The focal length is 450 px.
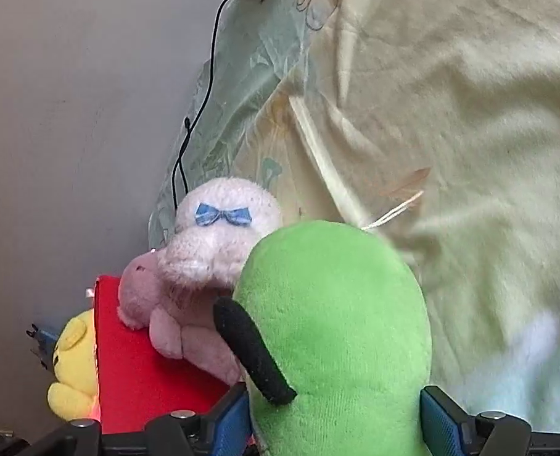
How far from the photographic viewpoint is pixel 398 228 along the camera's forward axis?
0.734 feet

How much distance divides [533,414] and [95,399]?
0.320 meters

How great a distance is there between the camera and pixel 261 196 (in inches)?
12.96

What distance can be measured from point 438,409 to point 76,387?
0.326 metres

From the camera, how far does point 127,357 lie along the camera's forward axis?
0.353 metres

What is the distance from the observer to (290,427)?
0.338 ft

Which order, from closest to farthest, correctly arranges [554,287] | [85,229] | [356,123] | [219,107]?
[554,287]
[356,123]
[219,107]
[85,229]

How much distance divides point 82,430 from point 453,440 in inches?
3.12

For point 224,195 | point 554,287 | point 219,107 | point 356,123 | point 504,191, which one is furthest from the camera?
point 219,107

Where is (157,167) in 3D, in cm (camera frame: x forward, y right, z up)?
(80.2, -22.1, 11.0)

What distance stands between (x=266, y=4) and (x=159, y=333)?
35.6 centimetres

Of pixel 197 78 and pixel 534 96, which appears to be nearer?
pixel 534 96

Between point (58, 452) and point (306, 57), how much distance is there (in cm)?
32.5

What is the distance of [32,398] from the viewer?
52.86 inches

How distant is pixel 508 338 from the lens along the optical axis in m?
0.152

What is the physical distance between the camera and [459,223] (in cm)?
18.5

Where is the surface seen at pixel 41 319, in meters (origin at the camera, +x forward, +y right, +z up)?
(1.042, -0.616, -0.214)

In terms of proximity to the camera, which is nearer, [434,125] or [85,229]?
[434,125]

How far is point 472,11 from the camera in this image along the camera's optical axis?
191mm

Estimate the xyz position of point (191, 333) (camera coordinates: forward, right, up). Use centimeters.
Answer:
(32.7, -6.6, -7.6)

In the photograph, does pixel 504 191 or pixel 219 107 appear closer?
pixel 504 191

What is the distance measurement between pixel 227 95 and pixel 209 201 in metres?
0.256

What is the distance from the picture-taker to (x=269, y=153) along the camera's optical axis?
38.6 centimetres
